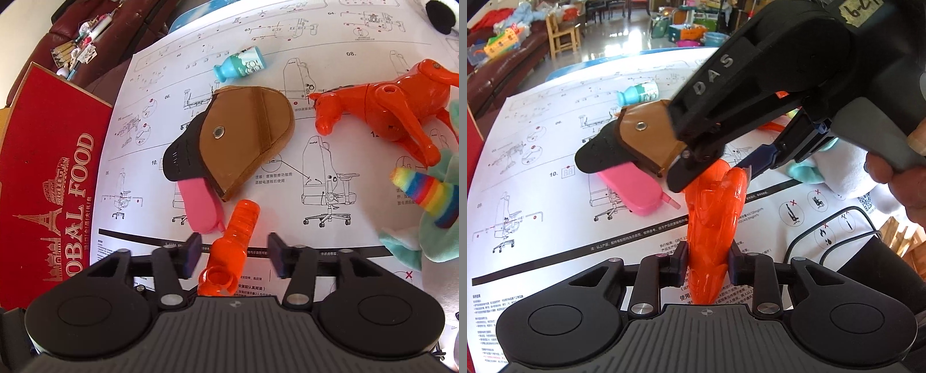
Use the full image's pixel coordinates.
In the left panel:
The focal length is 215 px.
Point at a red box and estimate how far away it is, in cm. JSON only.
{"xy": [52, 184], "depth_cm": 26.5}
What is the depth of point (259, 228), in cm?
19.6
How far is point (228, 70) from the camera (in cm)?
23.8
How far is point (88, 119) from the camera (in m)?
0.331
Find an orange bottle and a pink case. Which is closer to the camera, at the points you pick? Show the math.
Orange bottle: pixel (234, 240), depth ≈ 12.4 cm
Pink case: pixel (201, 206), depth ≈ 21.0 cm
Comparison: 12.4 < 21.0
Closer to the camera: orange bottle
